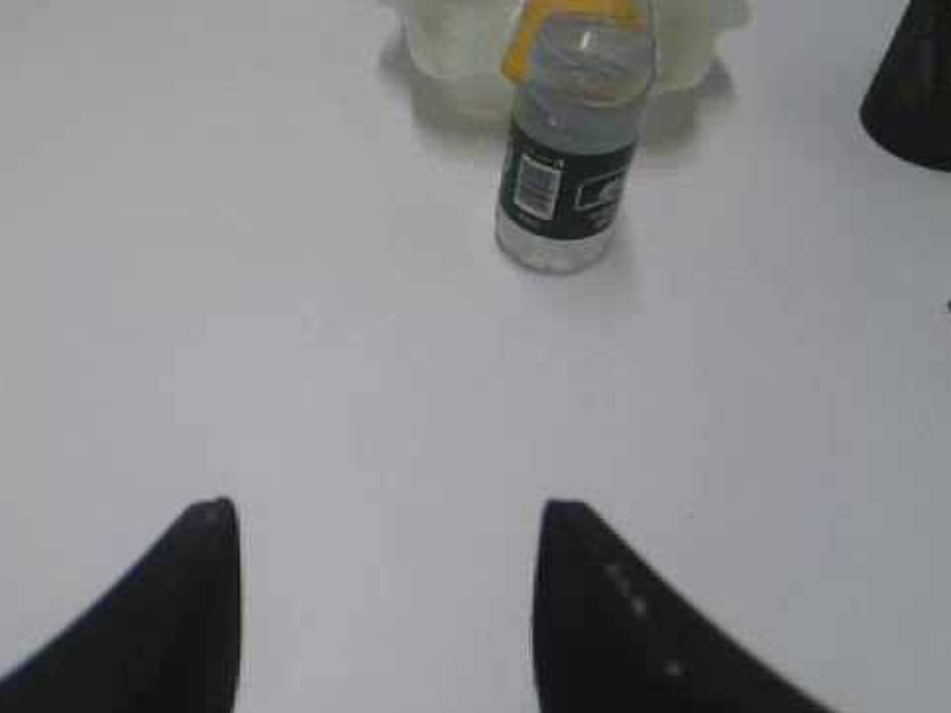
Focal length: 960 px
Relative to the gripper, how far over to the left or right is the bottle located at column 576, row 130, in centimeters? Right: 8.7 cm
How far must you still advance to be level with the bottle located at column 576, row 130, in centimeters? ~31.6 cm
